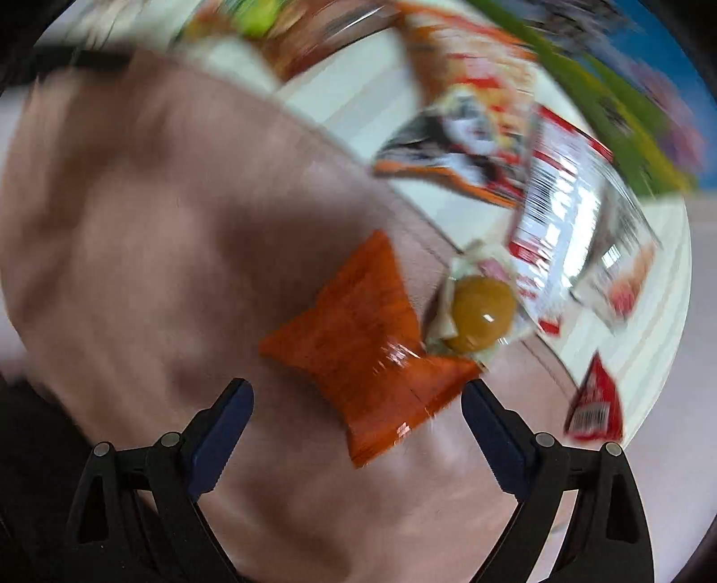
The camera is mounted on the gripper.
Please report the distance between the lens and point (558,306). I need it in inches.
5.5 inches.

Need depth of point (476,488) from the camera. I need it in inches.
6.4 inches.

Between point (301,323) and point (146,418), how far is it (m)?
0.150 meters.

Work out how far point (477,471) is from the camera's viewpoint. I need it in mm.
160 millimeters.

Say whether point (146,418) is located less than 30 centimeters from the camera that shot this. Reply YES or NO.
YES.

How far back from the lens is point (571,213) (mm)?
128 millimeters.

